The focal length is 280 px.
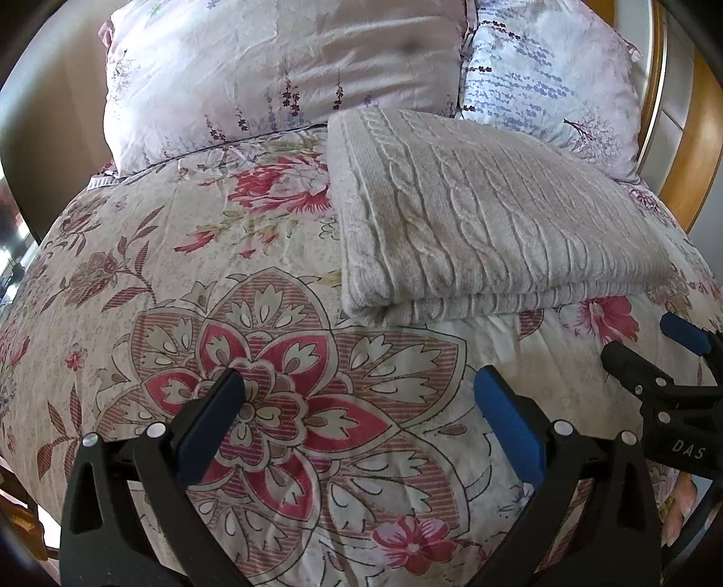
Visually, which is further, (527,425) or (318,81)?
(318,81)

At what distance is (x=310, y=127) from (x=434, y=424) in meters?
0.352

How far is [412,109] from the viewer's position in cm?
29.0

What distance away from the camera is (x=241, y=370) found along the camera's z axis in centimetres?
11.5

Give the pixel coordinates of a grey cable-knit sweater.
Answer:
[488,221]

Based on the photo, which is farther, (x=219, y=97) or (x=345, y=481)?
(x=219, y=97)

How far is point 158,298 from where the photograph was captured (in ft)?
0.470

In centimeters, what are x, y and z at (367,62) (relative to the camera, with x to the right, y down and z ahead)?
(0.9, -26.8, 23.7)

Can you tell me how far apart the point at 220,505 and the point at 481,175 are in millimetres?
203

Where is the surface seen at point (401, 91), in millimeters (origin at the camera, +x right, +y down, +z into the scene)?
(51, -249, 271)

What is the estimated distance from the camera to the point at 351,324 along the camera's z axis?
131 millimetres

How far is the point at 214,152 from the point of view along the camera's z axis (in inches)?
10.82

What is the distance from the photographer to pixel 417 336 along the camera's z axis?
127 mm

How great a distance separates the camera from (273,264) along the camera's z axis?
0.156m

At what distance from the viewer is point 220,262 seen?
0.521 ft

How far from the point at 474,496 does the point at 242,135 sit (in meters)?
0.394

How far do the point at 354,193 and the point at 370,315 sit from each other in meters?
0.058

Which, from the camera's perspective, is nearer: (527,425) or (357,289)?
(527,425)

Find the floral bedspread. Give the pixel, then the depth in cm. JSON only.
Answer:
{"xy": [190, 280], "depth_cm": 15.1}
